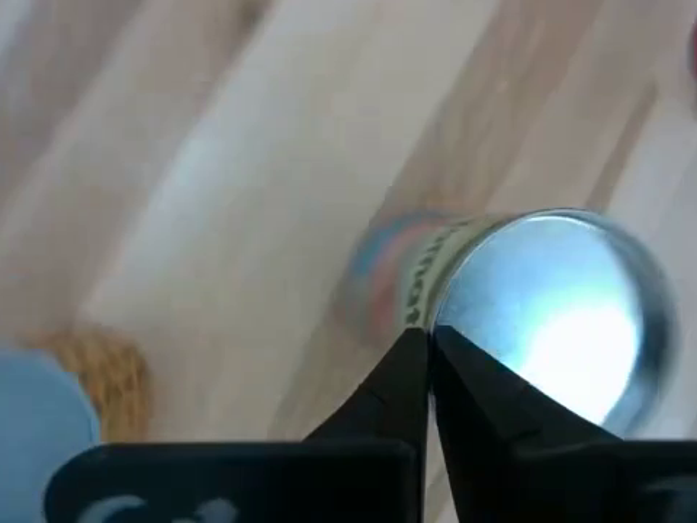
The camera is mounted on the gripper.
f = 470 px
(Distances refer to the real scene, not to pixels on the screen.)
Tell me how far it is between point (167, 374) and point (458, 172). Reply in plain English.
From point (167, 374) to point (458, 172) it is 0.160 m.
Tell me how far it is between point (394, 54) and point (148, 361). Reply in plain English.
From point (394, 54) to point (148, 361) it is 0.176 m.
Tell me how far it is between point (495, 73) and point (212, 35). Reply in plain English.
From point (495, 73) to point (212, 35) it is 0.132 m.
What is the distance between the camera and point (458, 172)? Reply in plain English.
The distance between the lens and point (458, 172) is 0.223 m.
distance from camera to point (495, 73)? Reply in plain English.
The distance between the lens and point (495, 73) is 0.224 m.
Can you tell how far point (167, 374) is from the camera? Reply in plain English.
Relative to the camera, point (167, 374) sits at a depth of 0.209 m.
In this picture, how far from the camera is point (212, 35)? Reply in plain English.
The range from the camera to point (212, 35) is 0.209 m.
